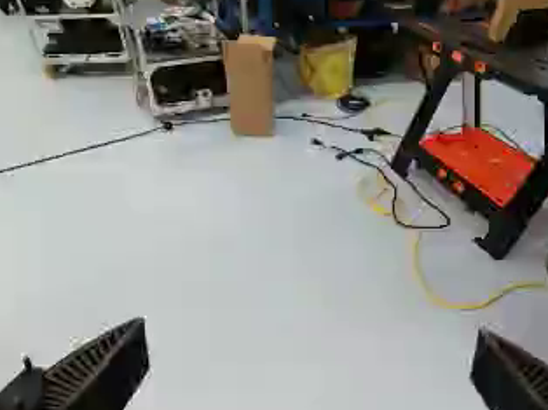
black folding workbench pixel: (x=541, y=67)
